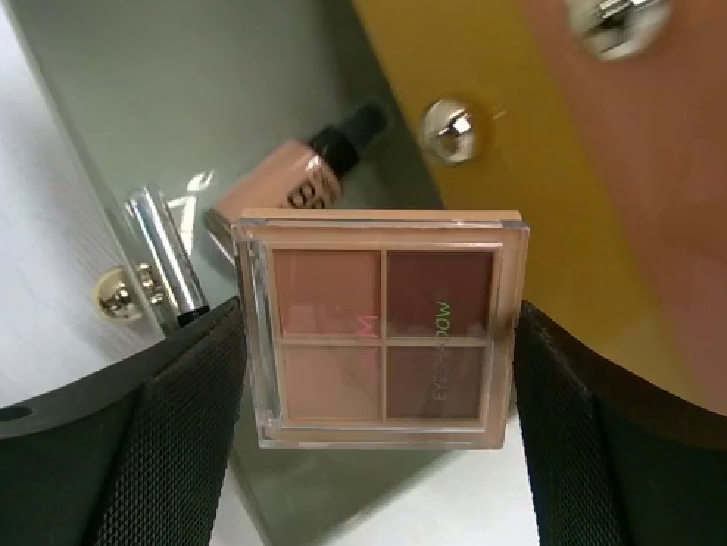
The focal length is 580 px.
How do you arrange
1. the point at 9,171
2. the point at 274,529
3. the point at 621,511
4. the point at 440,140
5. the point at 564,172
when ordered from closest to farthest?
the point at 621,511 → the point at 564,172 → the point at 440,140 → the point at 274,529 → the point at 9,171

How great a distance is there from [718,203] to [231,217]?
0.18m

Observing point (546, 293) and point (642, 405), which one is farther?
point (546, 293)

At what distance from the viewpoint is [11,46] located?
10.63 inches

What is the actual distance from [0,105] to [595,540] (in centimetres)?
29.2

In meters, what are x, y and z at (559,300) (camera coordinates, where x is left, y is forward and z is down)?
(-0.063, 0.182, 0.009)

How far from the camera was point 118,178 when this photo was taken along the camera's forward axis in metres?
0.27

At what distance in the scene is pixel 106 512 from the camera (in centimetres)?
8.1

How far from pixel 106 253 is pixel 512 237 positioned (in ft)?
0.68

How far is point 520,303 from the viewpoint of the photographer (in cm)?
13.6

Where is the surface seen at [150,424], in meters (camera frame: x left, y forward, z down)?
(0.033, 0.094, 0.024)

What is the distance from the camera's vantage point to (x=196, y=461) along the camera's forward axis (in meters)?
0.11

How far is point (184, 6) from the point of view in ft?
0.74

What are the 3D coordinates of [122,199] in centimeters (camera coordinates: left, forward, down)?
(10.9, 26.9, -3.4)

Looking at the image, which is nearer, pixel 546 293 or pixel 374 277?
pixel 374 277

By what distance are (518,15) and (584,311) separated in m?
0.09

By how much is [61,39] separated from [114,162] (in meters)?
0.06

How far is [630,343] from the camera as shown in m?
0.16

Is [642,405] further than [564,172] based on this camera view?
No

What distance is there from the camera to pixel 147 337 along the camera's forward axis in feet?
0.90

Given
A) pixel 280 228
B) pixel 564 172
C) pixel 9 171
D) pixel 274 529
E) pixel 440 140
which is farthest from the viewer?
pixel 9 171

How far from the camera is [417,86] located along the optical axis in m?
0.20

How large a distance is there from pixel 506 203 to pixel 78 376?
0.20 metres
